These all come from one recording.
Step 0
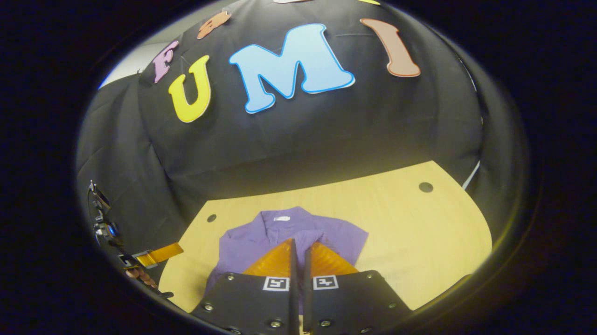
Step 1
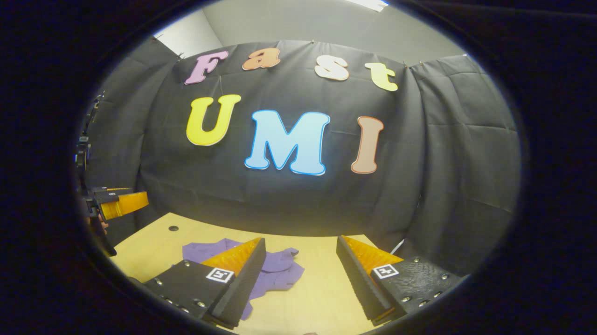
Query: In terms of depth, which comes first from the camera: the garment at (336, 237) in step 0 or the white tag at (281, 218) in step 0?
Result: garment
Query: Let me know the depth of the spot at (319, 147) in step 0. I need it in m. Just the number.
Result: 0.460
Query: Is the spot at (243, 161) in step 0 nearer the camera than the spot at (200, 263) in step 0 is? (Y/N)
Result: N
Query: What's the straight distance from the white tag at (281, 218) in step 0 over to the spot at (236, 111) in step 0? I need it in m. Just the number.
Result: 0.426
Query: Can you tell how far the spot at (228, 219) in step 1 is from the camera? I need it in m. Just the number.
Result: 0.619
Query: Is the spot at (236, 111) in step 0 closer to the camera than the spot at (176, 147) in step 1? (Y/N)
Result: Y
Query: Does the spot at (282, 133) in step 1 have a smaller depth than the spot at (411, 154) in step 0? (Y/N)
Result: N
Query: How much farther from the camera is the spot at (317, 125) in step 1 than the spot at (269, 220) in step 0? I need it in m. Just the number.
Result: 0.157
